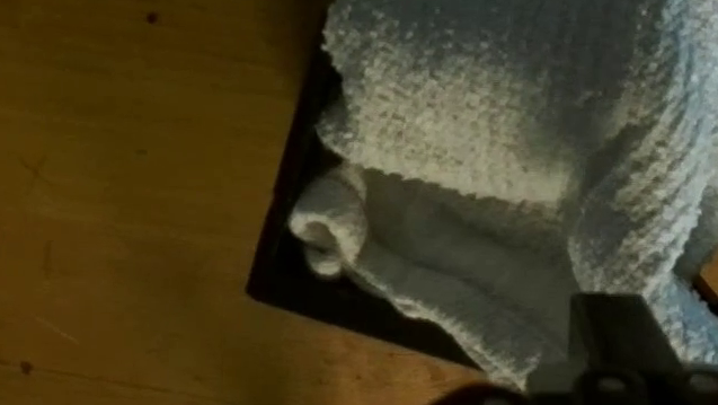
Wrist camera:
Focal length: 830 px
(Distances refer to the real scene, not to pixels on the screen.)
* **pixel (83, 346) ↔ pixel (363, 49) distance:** 10 inches
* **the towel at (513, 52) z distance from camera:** 7 inches
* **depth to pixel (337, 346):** 15 inches
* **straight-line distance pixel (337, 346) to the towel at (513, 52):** 9 inches
